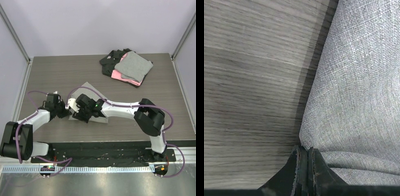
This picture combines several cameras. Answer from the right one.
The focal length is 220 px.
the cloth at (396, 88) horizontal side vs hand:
right
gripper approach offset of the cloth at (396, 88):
0.053 m
